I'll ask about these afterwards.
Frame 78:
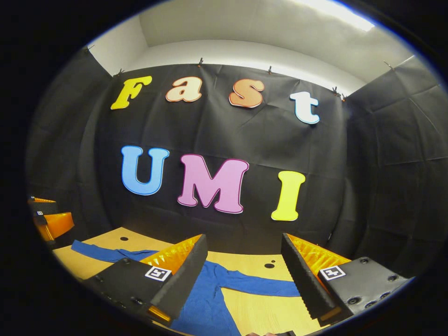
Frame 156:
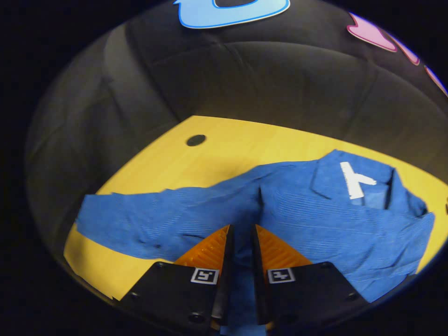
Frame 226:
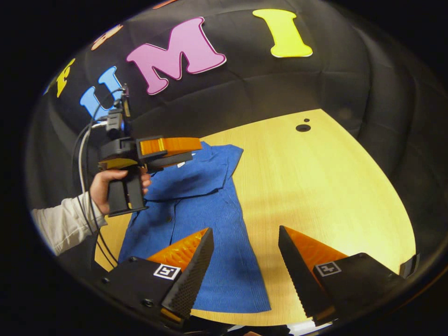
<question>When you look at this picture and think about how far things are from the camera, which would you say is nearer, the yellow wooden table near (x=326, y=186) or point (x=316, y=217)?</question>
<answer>point (x=316, y=217)</answer>
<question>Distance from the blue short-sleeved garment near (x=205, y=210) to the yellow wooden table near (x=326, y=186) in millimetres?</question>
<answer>298</answer>
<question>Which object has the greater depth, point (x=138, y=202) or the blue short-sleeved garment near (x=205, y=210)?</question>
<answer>blue short-sleeved garment near (x=205, y=210)</answer>
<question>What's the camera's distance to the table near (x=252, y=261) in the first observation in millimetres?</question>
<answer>631</answer>
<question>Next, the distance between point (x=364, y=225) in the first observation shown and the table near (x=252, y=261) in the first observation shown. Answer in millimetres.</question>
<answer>652</answer>
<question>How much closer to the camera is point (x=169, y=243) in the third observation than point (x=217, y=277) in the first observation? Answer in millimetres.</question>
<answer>159</answer>
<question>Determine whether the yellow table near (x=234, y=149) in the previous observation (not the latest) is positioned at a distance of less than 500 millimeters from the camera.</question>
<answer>Yes.</answer>
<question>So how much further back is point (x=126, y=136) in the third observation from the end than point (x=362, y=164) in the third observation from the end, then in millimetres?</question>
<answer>186</answer>
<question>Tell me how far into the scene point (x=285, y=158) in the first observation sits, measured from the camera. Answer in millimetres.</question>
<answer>696</answer>
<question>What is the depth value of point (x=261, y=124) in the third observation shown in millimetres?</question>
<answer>584</answer>
